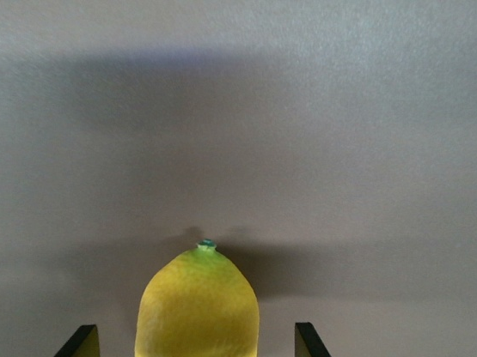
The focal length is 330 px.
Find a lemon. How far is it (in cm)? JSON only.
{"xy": [198, 312], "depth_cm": 13.6}
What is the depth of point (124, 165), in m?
0.161
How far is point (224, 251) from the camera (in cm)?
17.5
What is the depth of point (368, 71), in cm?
13.7
